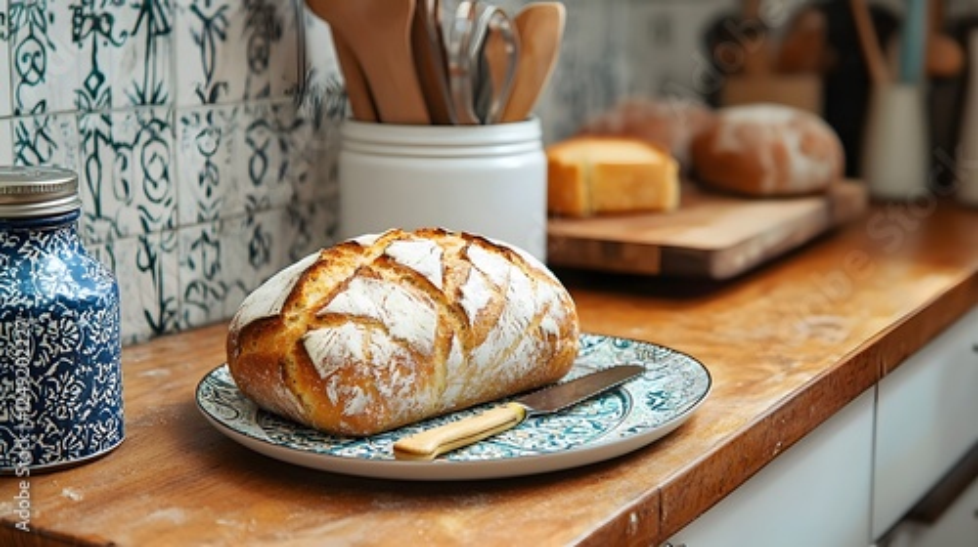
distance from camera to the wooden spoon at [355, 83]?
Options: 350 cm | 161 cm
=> 161 cm
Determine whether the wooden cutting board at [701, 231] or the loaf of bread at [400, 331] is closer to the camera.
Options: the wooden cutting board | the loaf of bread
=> the loaf of bread
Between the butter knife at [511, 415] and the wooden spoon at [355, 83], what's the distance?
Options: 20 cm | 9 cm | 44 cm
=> 44 cm
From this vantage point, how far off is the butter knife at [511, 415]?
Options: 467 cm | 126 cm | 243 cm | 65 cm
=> 126 cm
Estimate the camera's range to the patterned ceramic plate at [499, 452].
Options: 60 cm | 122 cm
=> 122 cm
